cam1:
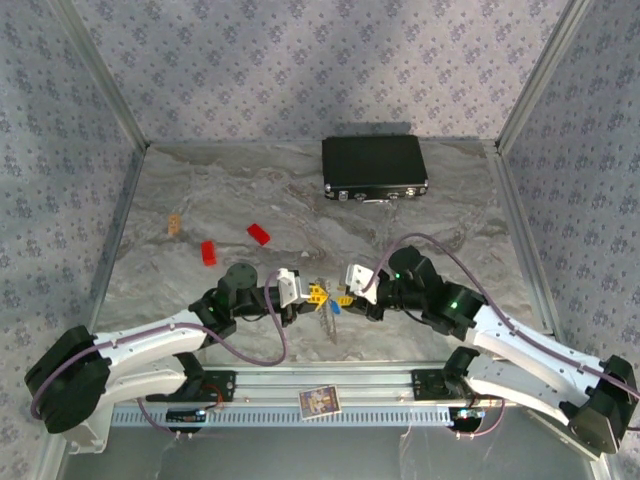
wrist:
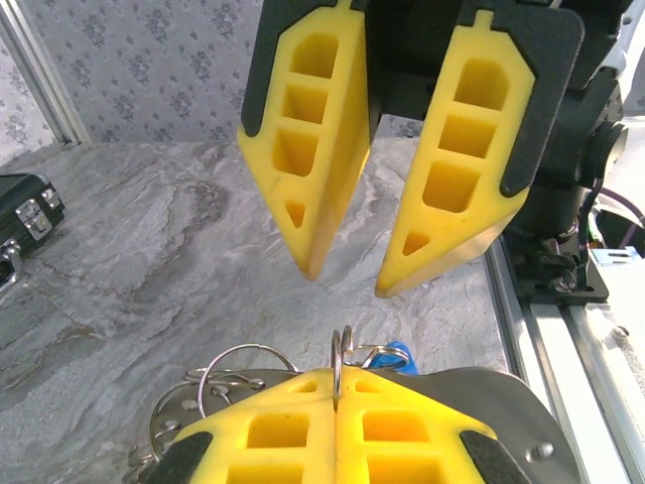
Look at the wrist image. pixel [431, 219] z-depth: 0.09 meters
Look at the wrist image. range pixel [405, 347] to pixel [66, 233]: 0.42 meters
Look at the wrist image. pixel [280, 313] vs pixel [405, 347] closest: pixel [405, 347]
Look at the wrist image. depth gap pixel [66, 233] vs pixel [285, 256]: 0.07 meters
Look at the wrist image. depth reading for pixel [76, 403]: 0.29 meters
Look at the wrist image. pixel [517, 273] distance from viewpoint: 0.34 meters
